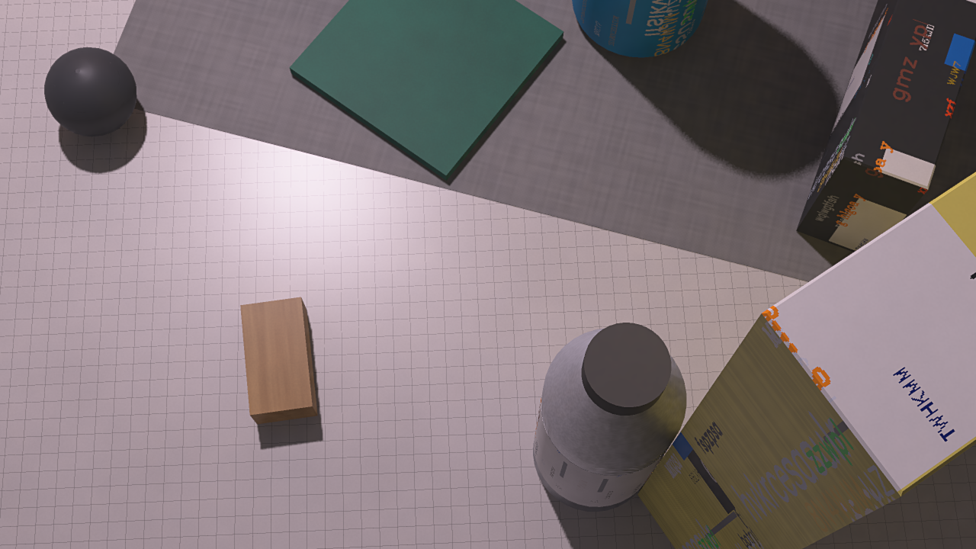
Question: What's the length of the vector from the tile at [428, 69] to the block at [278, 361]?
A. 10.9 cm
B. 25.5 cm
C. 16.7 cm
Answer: C

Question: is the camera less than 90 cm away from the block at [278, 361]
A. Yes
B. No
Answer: A

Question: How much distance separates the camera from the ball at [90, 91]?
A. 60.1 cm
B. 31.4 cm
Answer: A

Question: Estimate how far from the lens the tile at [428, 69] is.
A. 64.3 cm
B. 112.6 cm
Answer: A

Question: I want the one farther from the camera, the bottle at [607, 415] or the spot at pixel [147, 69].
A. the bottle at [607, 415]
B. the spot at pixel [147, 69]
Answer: B

